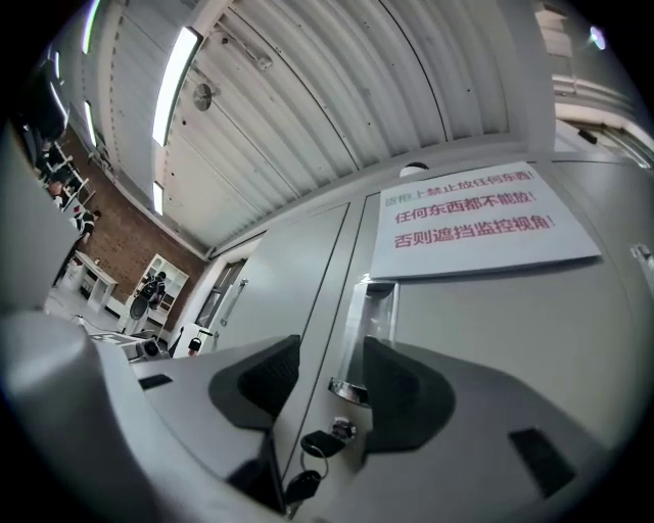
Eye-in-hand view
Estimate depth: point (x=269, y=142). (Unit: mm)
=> 1123
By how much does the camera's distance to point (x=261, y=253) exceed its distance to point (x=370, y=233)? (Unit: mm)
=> 170
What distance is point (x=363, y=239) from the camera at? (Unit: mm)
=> 180
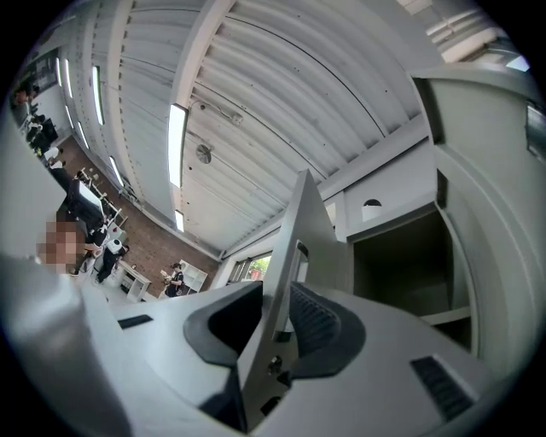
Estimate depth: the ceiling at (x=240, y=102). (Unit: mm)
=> 955
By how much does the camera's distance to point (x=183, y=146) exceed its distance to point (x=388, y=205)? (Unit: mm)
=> 406
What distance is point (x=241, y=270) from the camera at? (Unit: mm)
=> 3462
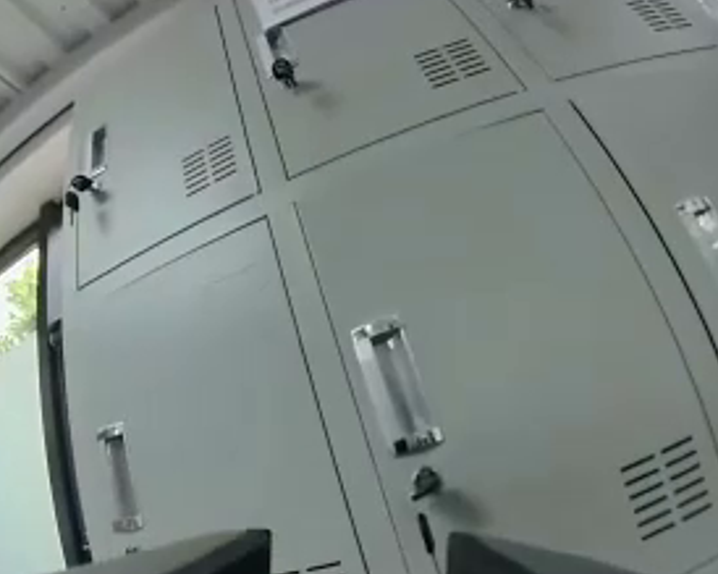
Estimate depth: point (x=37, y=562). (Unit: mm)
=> 1031
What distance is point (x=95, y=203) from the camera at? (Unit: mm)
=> 469
